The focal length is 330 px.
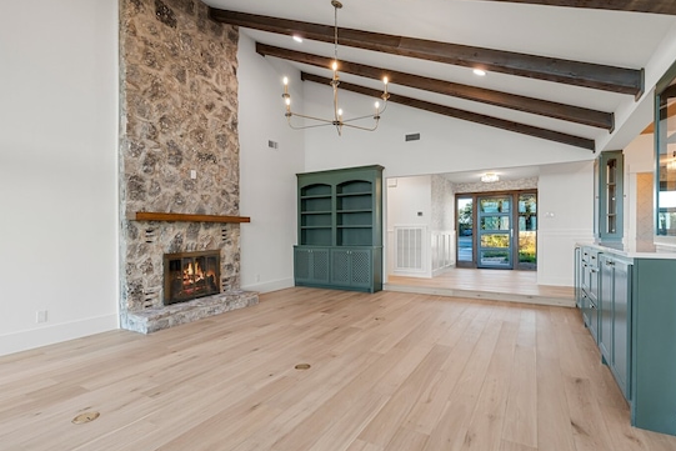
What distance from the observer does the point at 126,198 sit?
412 centimetres

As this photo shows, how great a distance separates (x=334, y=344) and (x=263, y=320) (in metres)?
1.32

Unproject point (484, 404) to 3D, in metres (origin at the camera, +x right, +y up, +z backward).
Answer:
(1.01, -1.22, -2.21)

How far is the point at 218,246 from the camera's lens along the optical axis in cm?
528

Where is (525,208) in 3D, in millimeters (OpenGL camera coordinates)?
(5158, 478, -8853)

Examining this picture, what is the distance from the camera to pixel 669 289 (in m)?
1.87

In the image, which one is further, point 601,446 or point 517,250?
point 517,250

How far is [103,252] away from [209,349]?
189 centimetres

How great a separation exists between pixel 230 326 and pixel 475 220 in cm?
769

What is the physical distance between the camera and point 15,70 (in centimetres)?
336

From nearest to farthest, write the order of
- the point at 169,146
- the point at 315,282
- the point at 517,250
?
the point at 169,146 < the point at 315,282 < the point at 517,250

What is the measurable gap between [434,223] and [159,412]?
21.8 feet

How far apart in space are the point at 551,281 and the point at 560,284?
5.8 inches

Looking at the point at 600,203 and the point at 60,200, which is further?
the point at 600,203

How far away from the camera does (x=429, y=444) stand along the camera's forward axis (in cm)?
180

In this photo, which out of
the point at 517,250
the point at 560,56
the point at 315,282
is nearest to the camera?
the point at 560,56

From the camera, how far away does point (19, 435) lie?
1.98m

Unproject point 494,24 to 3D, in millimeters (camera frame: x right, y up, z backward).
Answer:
(1346, 1725, -2799)

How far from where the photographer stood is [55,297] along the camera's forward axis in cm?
360

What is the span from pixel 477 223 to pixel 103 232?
8.74 metres

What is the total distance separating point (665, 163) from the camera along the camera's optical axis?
7.61 feet

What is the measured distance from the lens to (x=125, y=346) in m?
3.48

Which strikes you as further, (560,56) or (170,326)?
(170,326)
